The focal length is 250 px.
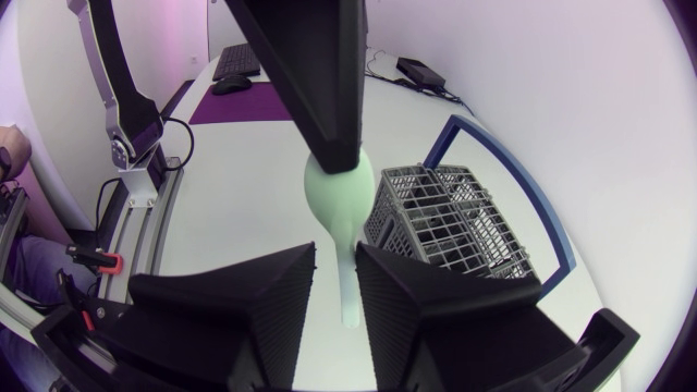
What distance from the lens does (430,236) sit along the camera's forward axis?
24.5 centimetres

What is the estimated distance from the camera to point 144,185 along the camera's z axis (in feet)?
0.945

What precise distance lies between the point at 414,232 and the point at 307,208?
0.661 feet

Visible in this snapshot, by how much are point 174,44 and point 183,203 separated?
245.7cm

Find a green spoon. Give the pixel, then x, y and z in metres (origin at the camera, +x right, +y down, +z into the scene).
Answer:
(340, 201), at (0.001, 0.006, 0.082)

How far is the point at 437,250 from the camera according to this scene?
0.749 ft

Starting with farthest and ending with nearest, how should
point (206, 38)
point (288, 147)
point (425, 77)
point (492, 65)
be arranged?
1. point (206, 38)
2. point (425, 77)
3. point (492, 65)
4. point (288, 147)

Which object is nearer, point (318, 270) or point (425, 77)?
point (318, 270)

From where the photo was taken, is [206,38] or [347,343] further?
[206,38]

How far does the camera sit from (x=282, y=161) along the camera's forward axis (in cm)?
46.5

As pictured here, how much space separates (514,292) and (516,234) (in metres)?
0.514

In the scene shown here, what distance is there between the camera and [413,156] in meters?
0.542

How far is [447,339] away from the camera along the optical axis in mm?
36

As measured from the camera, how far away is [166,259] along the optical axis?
0.922ft

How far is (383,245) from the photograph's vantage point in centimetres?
31.0

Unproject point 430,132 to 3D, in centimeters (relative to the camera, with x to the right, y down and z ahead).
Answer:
(25.4, -14.2, 64.1)

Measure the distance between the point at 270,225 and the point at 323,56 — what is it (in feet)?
1.069

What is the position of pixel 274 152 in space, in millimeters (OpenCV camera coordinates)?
(-126, -61, 479)
